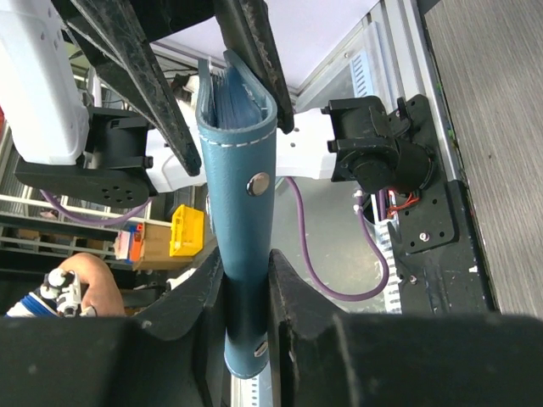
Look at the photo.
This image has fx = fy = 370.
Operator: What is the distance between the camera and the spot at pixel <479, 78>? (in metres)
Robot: 0.422m
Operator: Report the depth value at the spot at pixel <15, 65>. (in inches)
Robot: 9.7in
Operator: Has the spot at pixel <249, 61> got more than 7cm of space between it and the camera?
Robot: yep
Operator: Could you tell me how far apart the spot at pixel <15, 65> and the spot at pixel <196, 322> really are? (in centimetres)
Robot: 26.8cm
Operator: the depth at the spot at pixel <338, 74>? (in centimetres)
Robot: 65.9cm
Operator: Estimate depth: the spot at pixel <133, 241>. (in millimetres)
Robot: 3601mm
